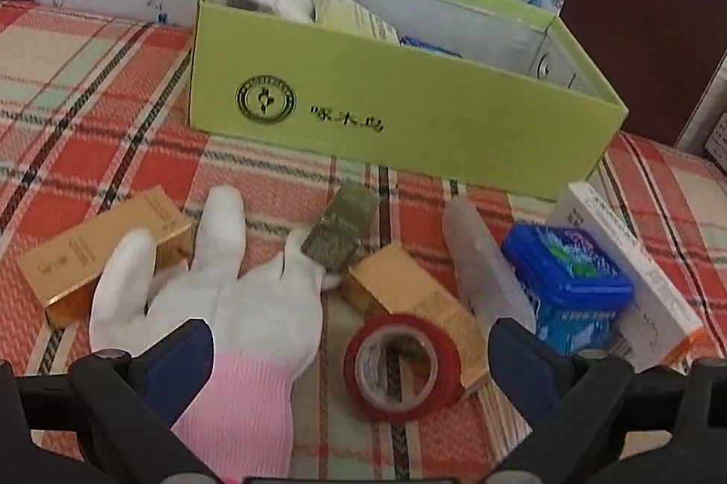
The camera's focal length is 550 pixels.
If you could just squeeze the tape roll near column 363, row 371 through an opening, would the green box near column 273, row 80 make it through that same opening? No.
The left gripper takes the green box near column 273, row 80 and the right gripper takes the tape roll near column 363, row 371, both held across their width. Which gripper is closed further, right arm or left arm? Right arm.
